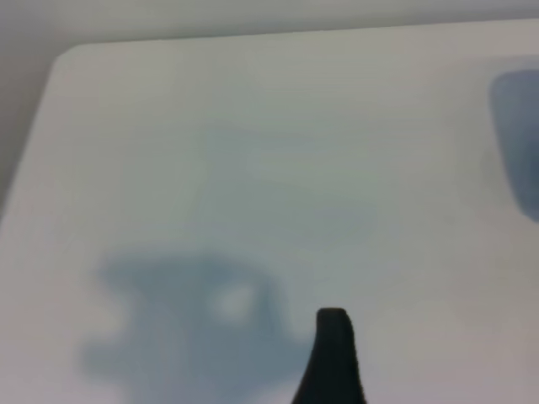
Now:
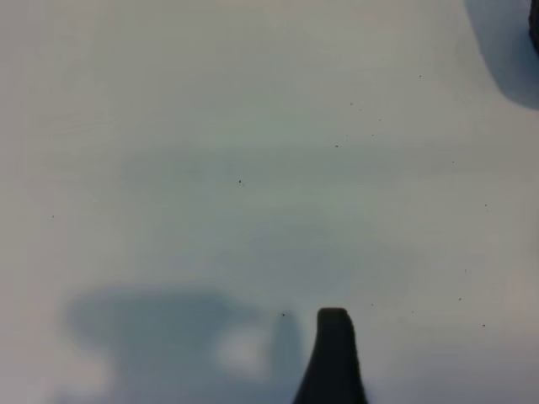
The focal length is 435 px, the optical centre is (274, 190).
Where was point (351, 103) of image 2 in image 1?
[374, 220]
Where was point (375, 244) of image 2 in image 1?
[391, 354]
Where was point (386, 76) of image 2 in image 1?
[405, 194]
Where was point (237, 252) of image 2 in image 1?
[275, 356]
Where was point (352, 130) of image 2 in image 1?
[374, 246]
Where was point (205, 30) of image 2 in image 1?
[249, 147]
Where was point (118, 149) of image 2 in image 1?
[177, 258]
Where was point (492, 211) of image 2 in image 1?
[494, 327]
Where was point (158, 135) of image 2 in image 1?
[210, 246]
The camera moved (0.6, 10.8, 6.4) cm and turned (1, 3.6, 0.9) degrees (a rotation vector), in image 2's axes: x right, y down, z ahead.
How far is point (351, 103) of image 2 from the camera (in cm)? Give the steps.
Match in image 1: (374, 220)
Lens distortion: small
Without the rotation = (374, 220) rotated by (-1, -3.6, -0.9) degrees = (346, 226)
Shift in y = 226 − 103 = 123 px
Pixels from centre = 226 − 190 = 36 px
Depth = (focal length × move down − pixels from centre × move ahead) ÷ shift = (435 × 10.8 − 36 × 6.4) ÷ 123 = (4698 − 230.4) ÷ 123 = 4467.6 ÷ 123 = 36.3 cm
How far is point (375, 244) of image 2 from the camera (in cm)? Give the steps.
Match in image 1: (391, 354)
Lens distortion: small
Without the rotation = (391, 354) rotated by (-1, -3.6, -0.9) degrees = (365, 359)
Shift in y = 359 − 244 = 115 px
Pixels from centre = 359 − 190 = 169 px
Depth = (focal length × move down − pixels from centre × move ahead) ÷ shift = (435 × 10.8 − 169 × 6.4) ÷ 115 = (4698 − 1081.6) ÷ 115 = 3616.4 ÷ 115 = 31.4 cm
